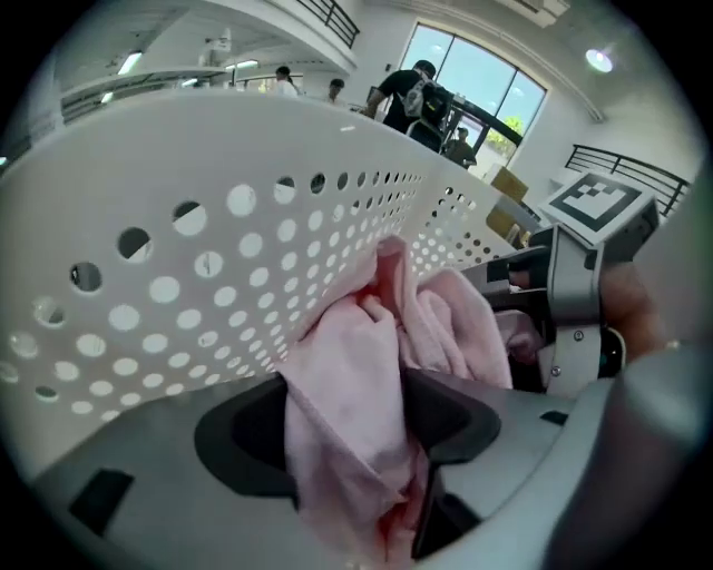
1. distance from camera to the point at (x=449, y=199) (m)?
Around 0.147 m.
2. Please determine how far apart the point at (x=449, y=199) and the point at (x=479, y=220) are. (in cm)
About 4.8 cm apart.
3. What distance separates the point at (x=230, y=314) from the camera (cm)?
Depth: 5.4 cm.
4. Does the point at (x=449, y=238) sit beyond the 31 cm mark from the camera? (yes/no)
no
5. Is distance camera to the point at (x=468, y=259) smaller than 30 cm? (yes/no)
yes
